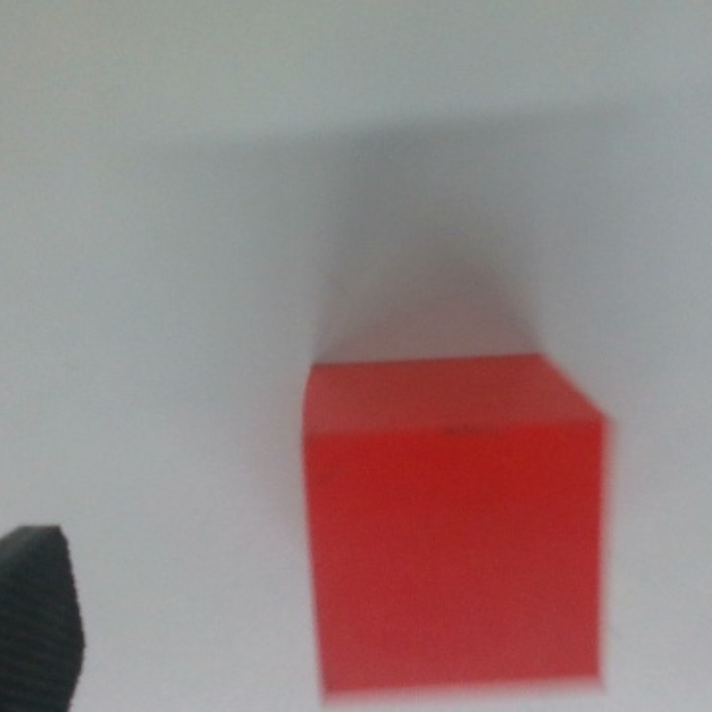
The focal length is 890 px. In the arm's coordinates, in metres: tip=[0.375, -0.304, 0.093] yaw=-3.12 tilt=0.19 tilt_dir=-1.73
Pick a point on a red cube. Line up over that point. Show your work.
Red cube: at (453, 444)
Spot straight below the gripper: (402, 497)
Gap right in the image ≈ 0.009 m
Gap up in the image ≈ 0.009 m
Image right, in the arm's axes = (cos(yaw), sin(yaw)) = (cos(-3.12), sin(-3.12)) = (-1.000, -0.022)
Image up, in the arm's axes = (-sin(yaw), cos(yaw)) = (0.022, -1.000)
Move = gap right * image right + gap up * image up = 0.009 * (-1.000, -0.022) + 0.009 * (0.022, -1.000) = (-0.009, -0.009) m
Target = tip + move = (0.375, -0.304) + (-0.009, -0.009) = (0.366, -0.313) m
Length of the move = sqrt((-0.009)^2 + (-0.009)^2) = 0.013 m
Already lined up (within 0.02 m)? 0.013 < 0.02, so yes
